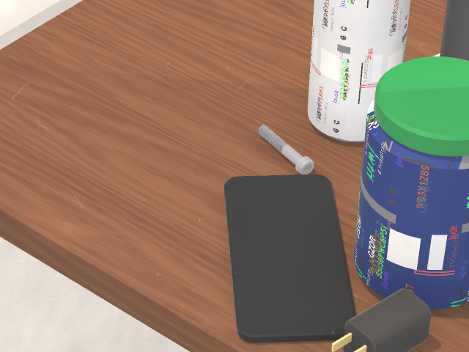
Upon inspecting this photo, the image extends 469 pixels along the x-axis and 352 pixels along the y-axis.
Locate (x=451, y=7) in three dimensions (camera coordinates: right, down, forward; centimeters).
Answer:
(14.5, -11.3, 94.5)

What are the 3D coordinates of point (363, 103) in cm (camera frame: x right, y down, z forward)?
(8.9, -5.1, 97.9)

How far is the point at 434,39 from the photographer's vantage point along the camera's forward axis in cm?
111.1

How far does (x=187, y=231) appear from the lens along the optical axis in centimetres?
93.2

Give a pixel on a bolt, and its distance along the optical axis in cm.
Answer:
(287, 151), 98.4 cm

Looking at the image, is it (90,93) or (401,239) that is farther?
(90,93)

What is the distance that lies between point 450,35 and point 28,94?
313 millimetres

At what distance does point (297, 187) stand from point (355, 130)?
0.070 metres

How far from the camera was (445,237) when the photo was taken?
2.732 ft

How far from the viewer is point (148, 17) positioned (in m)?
1.129

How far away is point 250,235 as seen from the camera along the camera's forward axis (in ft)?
3.008

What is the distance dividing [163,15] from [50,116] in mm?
156

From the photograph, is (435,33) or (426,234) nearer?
(426,234)

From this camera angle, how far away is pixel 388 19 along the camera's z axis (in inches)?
37.00

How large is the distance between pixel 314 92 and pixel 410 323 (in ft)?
0.745

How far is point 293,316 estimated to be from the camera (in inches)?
33.88

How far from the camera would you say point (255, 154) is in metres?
0.996

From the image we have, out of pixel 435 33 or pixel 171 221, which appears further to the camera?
pixel 435 33
